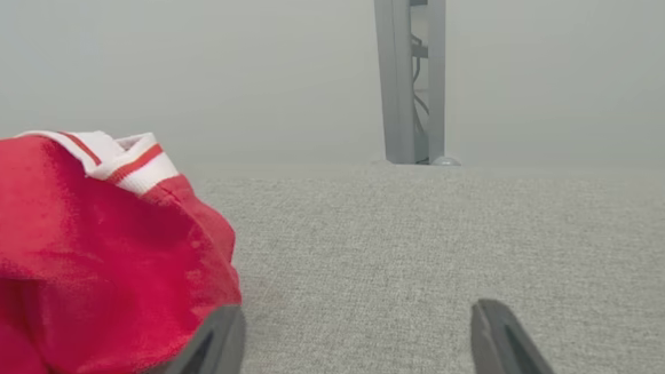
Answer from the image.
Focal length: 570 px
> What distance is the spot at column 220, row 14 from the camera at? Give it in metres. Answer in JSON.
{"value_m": 0.653}
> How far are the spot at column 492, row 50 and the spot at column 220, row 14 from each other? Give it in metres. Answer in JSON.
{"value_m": 0.304}
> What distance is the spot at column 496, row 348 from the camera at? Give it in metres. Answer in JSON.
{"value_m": 0.090}
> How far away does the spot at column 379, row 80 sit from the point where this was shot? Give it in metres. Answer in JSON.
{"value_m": 0.652}
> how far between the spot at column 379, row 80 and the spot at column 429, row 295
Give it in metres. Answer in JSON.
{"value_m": 0.451}
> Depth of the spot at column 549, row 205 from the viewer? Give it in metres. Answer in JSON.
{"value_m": 0.299}
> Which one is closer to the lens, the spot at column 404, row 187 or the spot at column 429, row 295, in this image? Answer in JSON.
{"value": "spot at column 429, row 295"}
